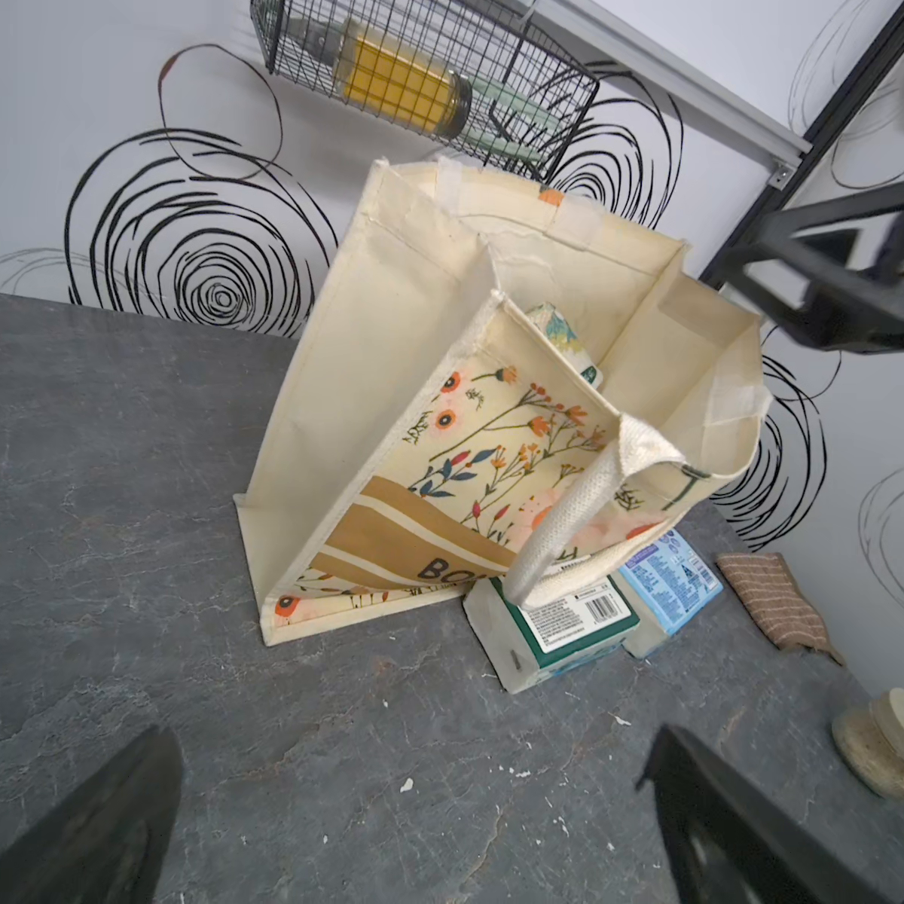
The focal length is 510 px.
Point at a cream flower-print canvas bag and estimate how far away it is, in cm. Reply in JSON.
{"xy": [450, 462], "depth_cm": 31.5}
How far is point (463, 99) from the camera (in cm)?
41.0
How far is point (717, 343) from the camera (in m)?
0.411
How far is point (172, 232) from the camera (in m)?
0.584
